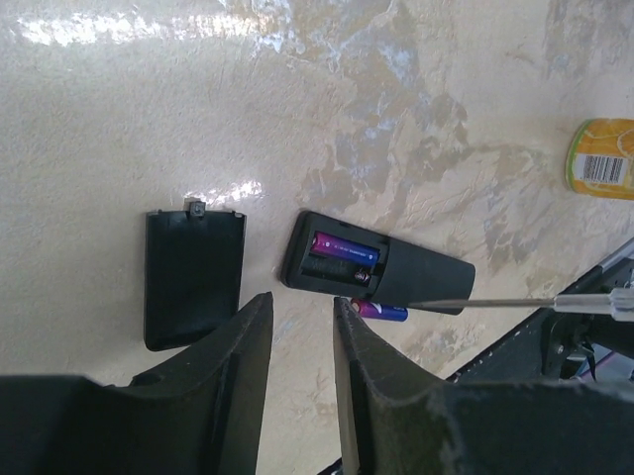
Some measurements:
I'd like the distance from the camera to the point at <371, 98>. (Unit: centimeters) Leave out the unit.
18.9
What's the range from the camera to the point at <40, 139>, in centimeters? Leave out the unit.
11.9
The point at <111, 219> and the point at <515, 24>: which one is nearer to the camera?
point at <111, 219>
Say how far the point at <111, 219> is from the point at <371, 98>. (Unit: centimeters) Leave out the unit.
12.8
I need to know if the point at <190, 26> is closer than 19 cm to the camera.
yes
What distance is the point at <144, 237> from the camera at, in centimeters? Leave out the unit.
14.5
